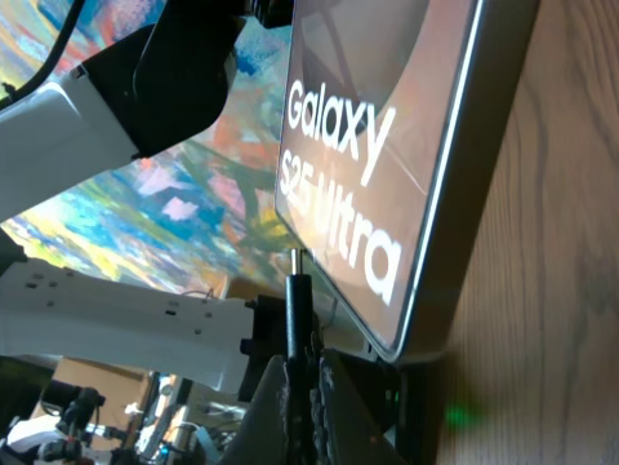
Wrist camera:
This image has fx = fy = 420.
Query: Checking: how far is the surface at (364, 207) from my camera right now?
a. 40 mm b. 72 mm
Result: b.
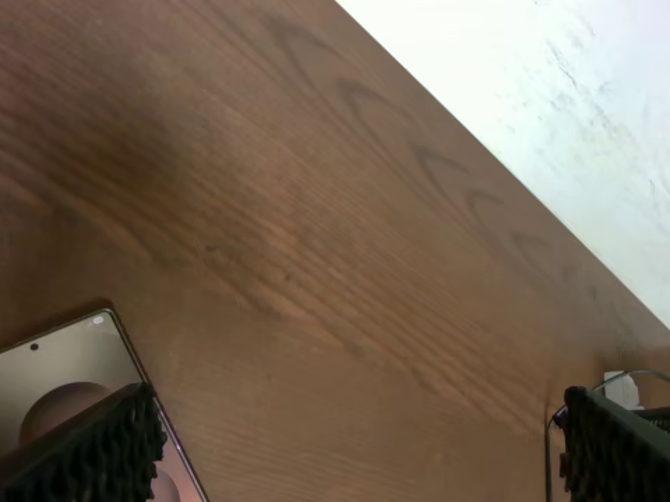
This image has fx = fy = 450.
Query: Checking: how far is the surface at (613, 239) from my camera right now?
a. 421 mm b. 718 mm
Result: b.
